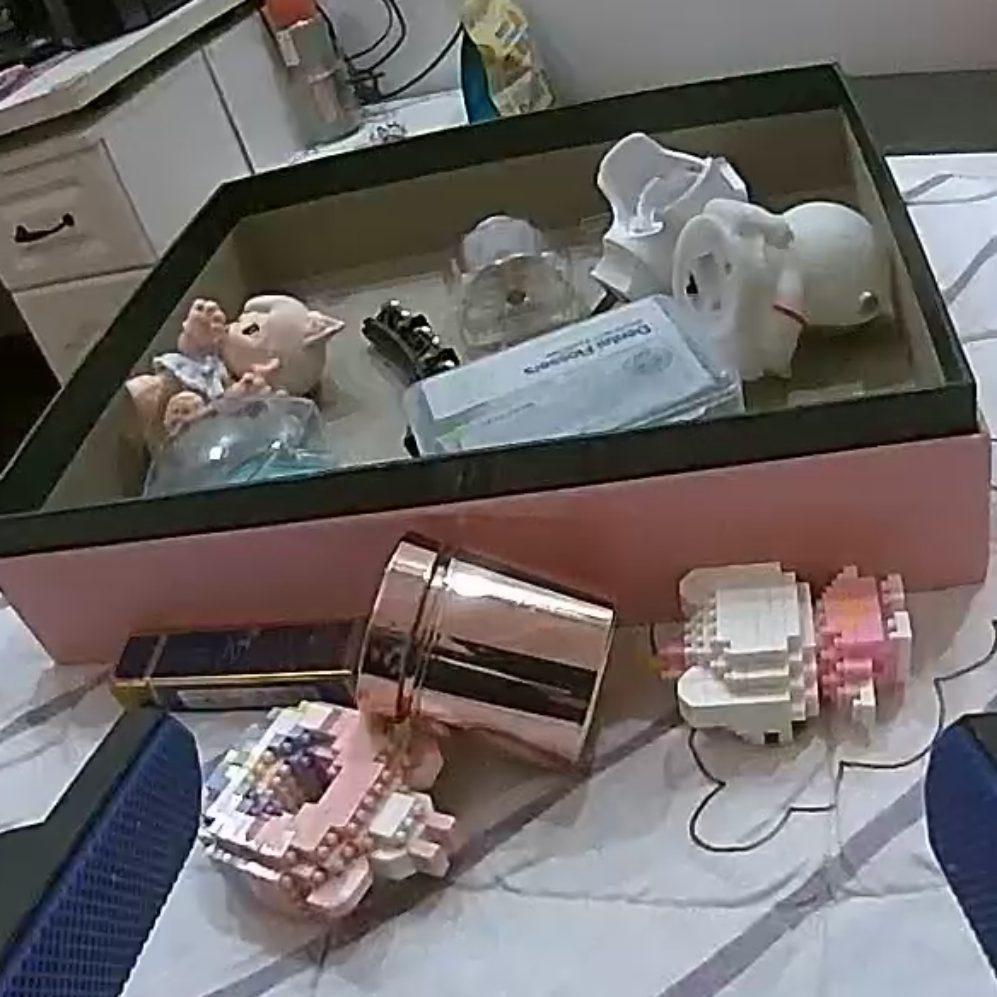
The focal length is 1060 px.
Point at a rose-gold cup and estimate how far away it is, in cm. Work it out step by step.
Pixel: (468, 646)
Endpoints: (371, 619), (600, 687)
Size in pixels = sqrt((600 - 371)^2 + (687 - 619)^2) = 239 px
Physical size: about 5.2 cm
Distance = focal length * physical size / size in pixels = 1060 * 5.2 / 239 = 23.1 cm
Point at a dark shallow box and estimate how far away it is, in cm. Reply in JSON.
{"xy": [856, 460], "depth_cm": 23.0}
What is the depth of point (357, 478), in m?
0.251
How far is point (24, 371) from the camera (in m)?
2.168
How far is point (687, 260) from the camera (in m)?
0.327
